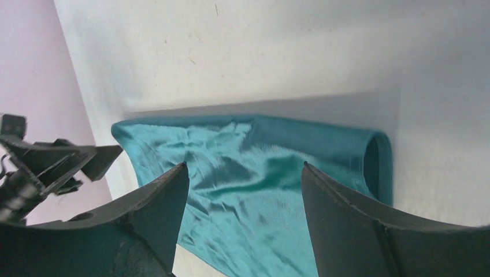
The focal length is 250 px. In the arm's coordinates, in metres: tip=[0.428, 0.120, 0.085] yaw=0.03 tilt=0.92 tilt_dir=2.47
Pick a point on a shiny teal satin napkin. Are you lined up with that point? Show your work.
Shiny teal satin napkin: at (245, 152)
Spot straight below the gripper: (301, 141)
Gap right in the image ≈ -0.065 m
Gap up in the image ≈ -0.031 m
Image right, in the arm's axes = (cos(yaw), sin(yaw)) = (cos(0.03), sin(0.03)) = (1.000, 0.030)
Image up, in the arm's axes = (-sin(yaw), cos(yaw)) = (-0.030, 1.000)
Move = gap right × image right + gap up × image up = -0.065 × (1.000, 0.030) + (-0.031) × (-0.030, 1.000) = (-0.064, -0.033) m
Target = tip + move = (0.428, 0.120) + (-0.064, -0.033) = (0.364, 0.087) m
Distance to move = √((-0.064)² + (-0.033)²) = 0.072 m
Lined up (within 0.02 m)? 0.072 ≥ 0.02, so no
